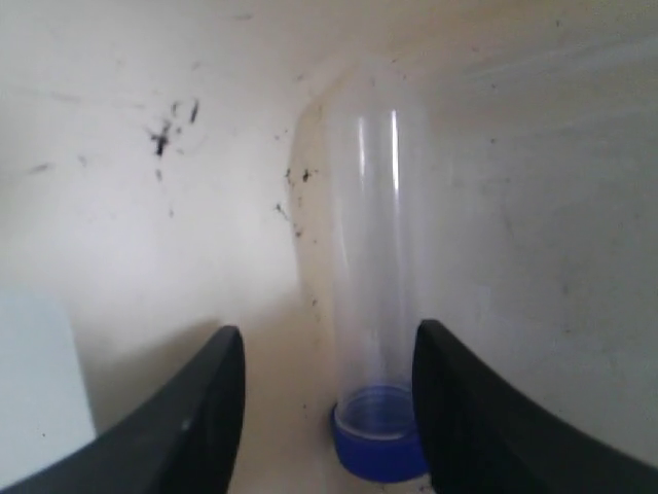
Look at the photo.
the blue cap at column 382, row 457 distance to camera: 14.0 centimetres
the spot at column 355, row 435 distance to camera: 14.6 centimetres
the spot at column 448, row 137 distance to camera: 13.4 centimetres
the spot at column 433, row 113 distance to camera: 13.5 centimetres
